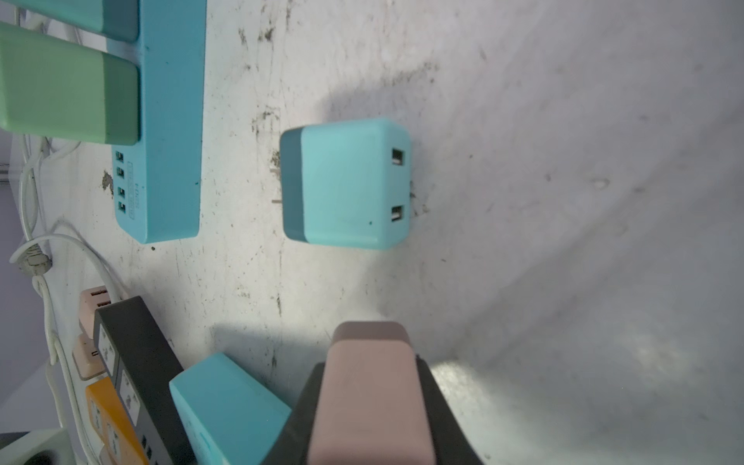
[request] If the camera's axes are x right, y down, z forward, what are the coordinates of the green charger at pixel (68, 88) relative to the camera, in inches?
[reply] (-5.3, -2.3, 4.7)
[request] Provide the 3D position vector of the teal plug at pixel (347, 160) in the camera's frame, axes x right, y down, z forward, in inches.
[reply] (-0.3, -0.8, 3.3)
